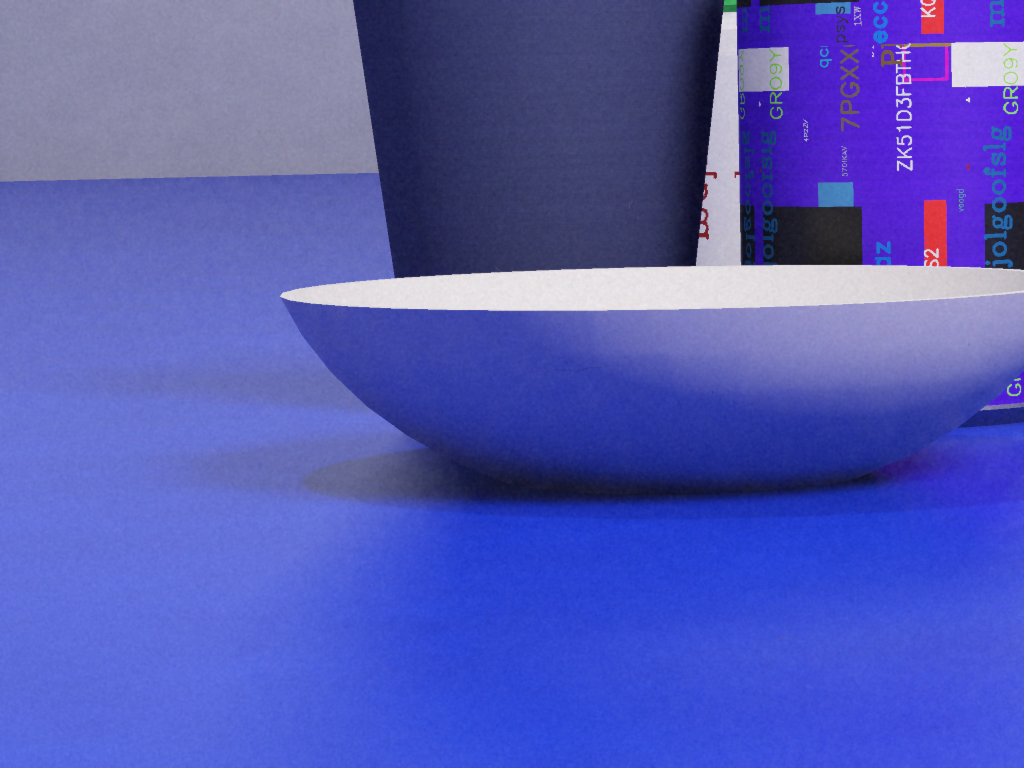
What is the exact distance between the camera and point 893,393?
65.7 cm

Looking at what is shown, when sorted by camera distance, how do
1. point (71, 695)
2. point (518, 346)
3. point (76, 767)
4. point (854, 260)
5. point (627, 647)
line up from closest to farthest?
point (76, 767), point (71, 695), point (627, 647), point (518, 346), point (854, 260)

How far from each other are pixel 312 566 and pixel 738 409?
0.100m

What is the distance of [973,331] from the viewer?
65.7 centimetres

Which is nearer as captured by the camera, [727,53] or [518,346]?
[518,346]

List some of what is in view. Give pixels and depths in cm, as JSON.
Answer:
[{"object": "bowl", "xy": [674, 368], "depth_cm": 64.1}]

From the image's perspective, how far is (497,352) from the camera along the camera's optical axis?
2.125ft

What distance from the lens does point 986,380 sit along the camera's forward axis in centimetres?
67.5

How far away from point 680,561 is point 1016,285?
0.590 feet

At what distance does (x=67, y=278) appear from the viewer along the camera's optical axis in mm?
1596

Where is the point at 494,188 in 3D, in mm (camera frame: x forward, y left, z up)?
(826, 4, 45)

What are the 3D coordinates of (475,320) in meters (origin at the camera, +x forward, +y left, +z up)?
(0.646, 0.007, 0.011)

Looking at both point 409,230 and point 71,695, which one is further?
point 409,230

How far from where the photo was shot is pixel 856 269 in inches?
30.54

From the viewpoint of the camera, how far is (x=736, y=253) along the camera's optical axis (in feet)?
3.372

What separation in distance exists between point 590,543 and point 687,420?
0.167 ft

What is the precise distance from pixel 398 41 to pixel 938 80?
12.8 centimetres

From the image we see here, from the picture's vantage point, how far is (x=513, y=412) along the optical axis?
658mm
